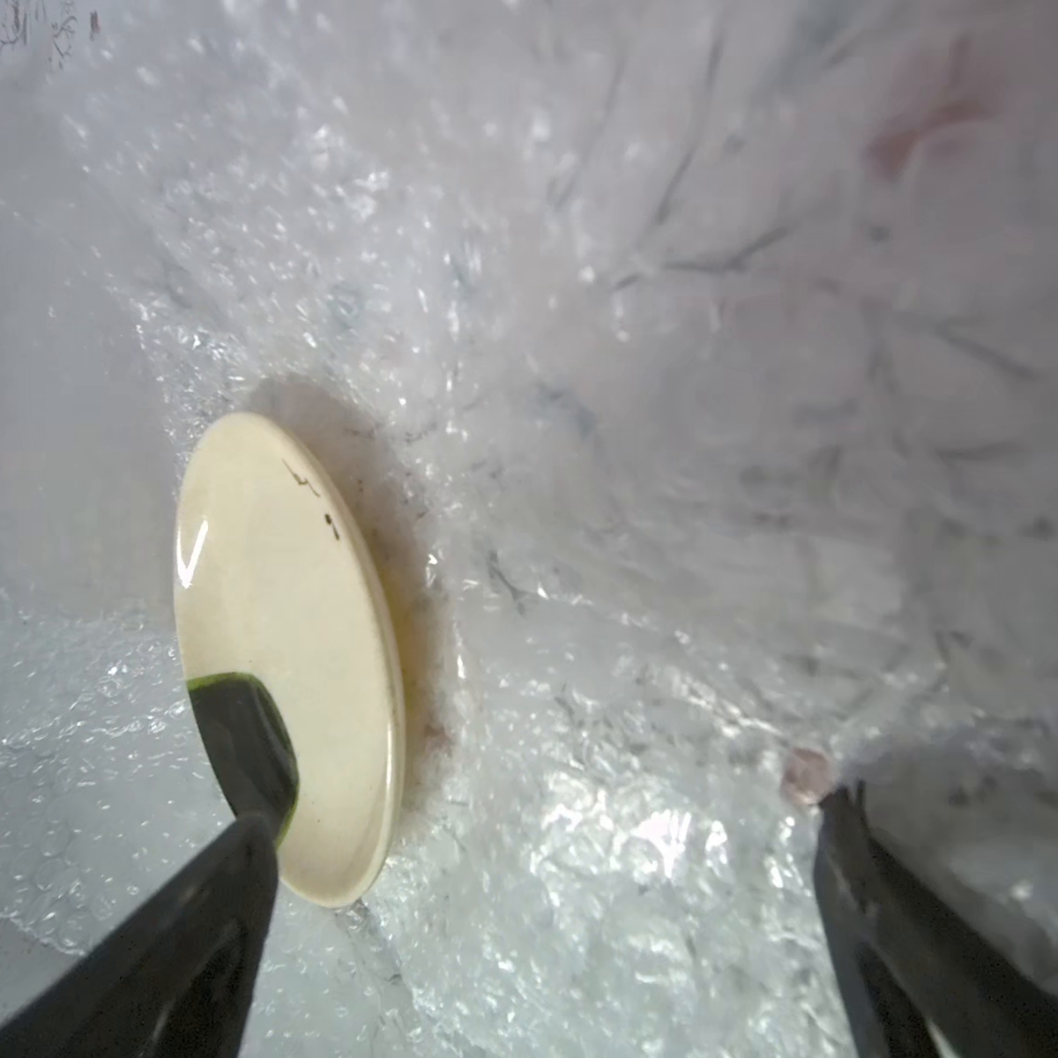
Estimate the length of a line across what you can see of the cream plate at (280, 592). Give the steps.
Actual size: about 15.4 cm
Opposite edges: (226, 416), (354, 899)
Size in pixels = sqrt((354 - 226)^2 + (899 - 416)^2) = 500 px
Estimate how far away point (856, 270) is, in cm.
8.7
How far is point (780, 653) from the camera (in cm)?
10.1
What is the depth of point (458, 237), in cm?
14.0
